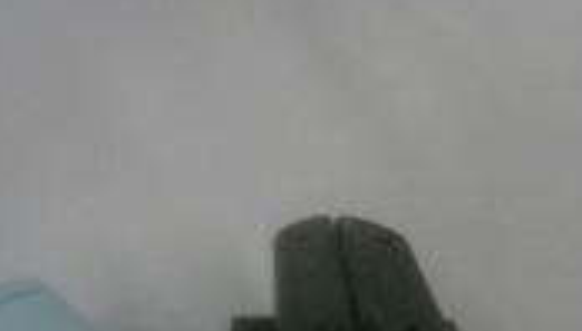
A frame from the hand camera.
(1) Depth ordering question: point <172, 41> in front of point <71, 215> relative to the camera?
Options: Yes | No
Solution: No
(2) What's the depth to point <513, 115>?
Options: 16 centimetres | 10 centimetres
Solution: 16 centimetres
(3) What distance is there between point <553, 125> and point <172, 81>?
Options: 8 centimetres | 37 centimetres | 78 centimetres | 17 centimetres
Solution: 8 centimetres
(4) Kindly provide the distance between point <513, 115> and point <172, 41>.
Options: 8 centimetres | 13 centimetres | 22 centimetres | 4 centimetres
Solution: 8 centimetres
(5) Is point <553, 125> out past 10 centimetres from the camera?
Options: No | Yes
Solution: Yes
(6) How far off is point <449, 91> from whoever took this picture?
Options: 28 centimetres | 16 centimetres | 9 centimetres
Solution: 16 centimetres
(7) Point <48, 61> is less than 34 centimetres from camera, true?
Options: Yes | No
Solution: Yes
